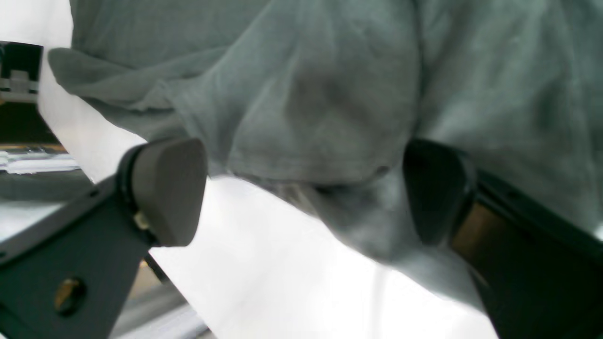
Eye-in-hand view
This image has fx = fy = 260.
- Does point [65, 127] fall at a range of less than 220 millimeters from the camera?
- nope
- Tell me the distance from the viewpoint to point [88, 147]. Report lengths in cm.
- roughly 42.0 centimeters
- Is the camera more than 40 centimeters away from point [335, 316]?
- nope
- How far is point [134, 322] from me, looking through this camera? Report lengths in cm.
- roughly 29.6 centimeters
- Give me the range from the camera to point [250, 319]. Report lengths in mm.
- roughly 228 millimeters
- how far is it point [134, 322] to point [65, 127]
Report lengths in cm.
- roughly 40.1 centimeters
